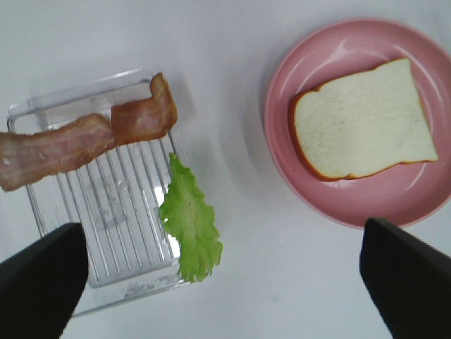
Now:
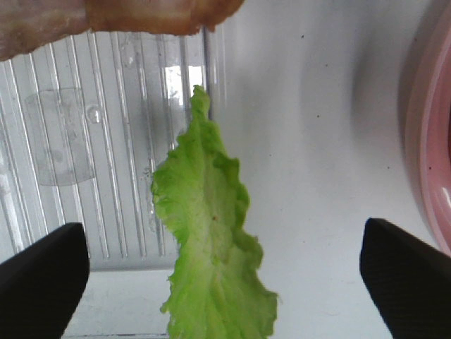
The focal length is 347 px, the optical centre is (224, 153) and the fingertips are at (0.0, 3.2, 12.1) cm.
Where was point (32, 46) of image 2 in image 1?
[89, 160]
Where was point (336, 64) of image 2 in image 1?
[234, 134]
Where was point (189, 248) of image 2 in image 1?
[185, 237]
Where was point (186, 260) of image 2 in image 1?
[184, 242]
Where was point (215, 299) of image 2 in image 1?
[198, 240]
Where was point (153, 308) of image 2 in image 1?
[173, 276]
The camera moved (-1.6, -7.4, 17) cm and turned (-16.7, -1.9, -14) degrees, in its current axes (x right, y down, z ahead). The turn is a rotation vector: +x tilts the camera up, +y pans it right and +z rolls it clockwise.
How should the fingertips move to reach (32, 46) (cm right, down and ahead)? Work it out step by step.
Same point in image 1: (89, 160)
Lens distortion: small
With the camera's turn undone = (89, 160) rotated by (16.7, 1.9, 14) degrees = (111, 24)
Disparity in x = 111 − 32 = 79 px
Pixels from centre = 111 − 224 = -113 px
Depth = (focal length × move right − pixels from centre × move ahead) ÷ disparity = (347 × (-1.6) − (-113) × 17) ÷ 79 = (-555.2 − (-1921)) ÷ 79 = 1365.8 ÷ 79 = 17.3 cm
Right of the camera = (x − centre x) × depth ÷ focal length = (32 − 224) × 17.3 ÷ 347 = -9.6 cm
Down from the camera = (y − centre y) × depth ÷ focal length = (46 − 153) × 17.3 ÷ 347 = -5.3 cm
From the fingertips = (right, down, depth) − fingertips = (-9.6, -5.3, 17.3) − (0.0, 3.2, 12.1) = (-9.6, -8.5, 5.2) cm
Between the fingers? no
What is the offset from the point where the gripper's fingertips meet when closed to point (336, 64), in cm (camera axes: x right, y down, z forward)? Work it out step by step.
Same point in image 1: (234, 134)
Lens distortion: small
With the camera's turn undone = (234, 134) rotated by (16.7, 1.9, 14) degrees = (264, 34)
Disparity in x = 264 − 336 = -72 px
Pixels from centre = 264 − 224 = 40 px
Depth = (focal length × move right − pixels from centre × move ahead) ÷ disparity = (347 × (-1.6) − 40 × 17) ÷ (-72) = (-555.2 − 680) ÷ (-72) = -1235.2 ÷ (-72) = 17.2 cm
Right of the camera = (x − centre x) × depth ÷ focal length = (336 − 224) × 17.2 ÷ 347 = 5.6 cm
Down from the camera = (y − centre y) × depth ÷ focal length = (64 − 153) × 17.2 ÷ 347 = -4.4 cm
From the fingertips = (right, down, depth) − fingertips = (5.6, -4.4, 17.2) − (0.0, 3.2, 12.1) = (5.6, -7.6, 5.1) cm
Between the fingers? no
